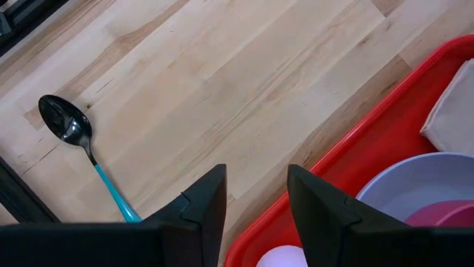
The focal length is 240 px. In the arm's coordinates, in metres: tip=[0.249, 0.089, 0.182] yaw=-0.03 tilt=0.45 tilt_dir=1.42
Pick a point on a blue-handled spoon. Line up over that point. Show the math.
Blue-handled spoon: pixel (64, 119)
Where the gripper would land: (238, 165)
Error right in the image ≈ -0.198 m
Error up in the image ≈ 0.053 m
Image right, in the arm's axes = (cos(yaw), sin(yaw)) = (cos(-0.03), sin(-0.03)) = (1.000, -0.030)
Image up, in the arm's axes = (-sin(yaw), cos(yaw)) = (0.030, 1.000)
Move = error right × image right + error up × image up = -0.198 × (1.000, -0.030) + 0.053 × (0.030, 1.000) = (-0.196, 0.059) m
New position = tip + move = (0.249, 0.089) + (-0.196, 0.059) = (0.053, 0.148) m
Distance to move = √((-0.196)² + 0.059²) = 0.205 m
Lined up to begin with (within 0.02 m)? 0.205 ≥ 0.02, so no
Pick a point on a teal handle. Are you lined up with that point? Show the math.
Teal handle: pixel (129, 213)
Where the gripper would land: (238, 165)
Error right in the image ≈ -0.132 m
Error up in the image ≈ -0.057 m
Image right, in the arm's axes = (cos(yaw), sin(yaw)) = (cos(-0.03), sin(-0.03)) = (1.000, -0.030)
Image up, in the arm's axes = (-sin(yaw), cos(yaw)) = (0.030, 1.000)
Move = error right × image right + error up × image up = -0.132 × (1.000, -0.030) + (-0.057) × (0.030, 1.000) = (-0.134, -0.053) m
New position = tip + move = (0.249, 0.089) + (-0.134, -0.053) = (0.115, 0.036) m
Distance to move = √((-0.134)² + (-0.053)²) = 0.144 m
Lined up (within 0.02 m)? 0.144 ≥ 0.02, so no
